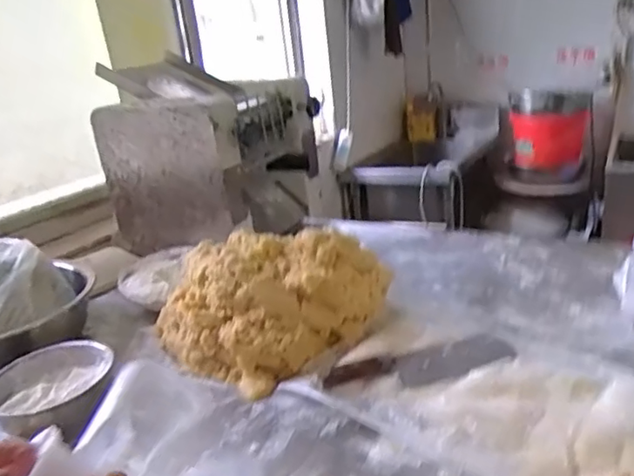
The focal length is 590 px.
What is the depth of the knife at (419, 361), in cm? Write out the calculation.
Edge pixels: (323, 387), (512, 347)
Actual size across the line of sight: about 28.4 cm
Apparent size = sqrt((512 - 323)^2 + (387 - 347)^2) = 193 px
Depth = focal length * actual size / apparent size = 590 * 28.4 / 193 = 86.8 cm
